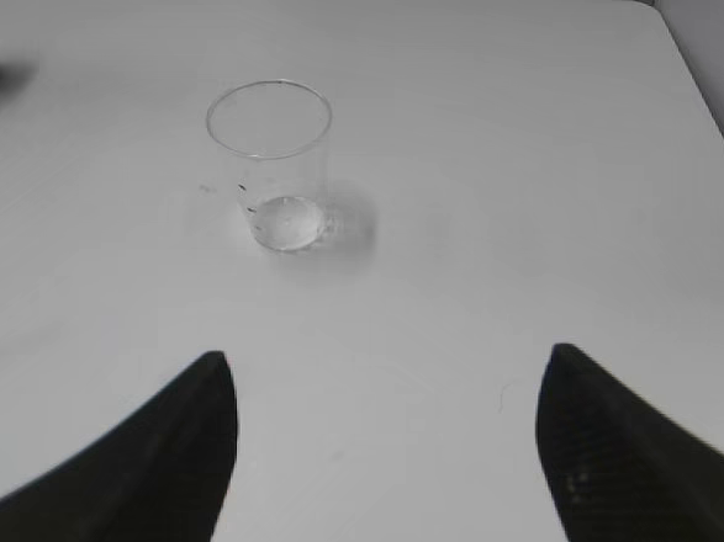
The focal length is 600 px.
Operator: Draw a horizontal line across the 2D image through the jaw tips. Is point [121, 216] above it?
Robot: yes
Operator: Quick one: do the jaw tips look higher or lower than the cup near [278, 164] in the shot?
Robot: lower
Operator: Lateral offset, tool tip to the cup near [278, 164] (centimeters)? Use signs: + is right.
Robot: -5.8
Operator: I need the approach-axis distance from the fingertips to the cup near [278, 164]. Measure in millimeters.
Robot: 229
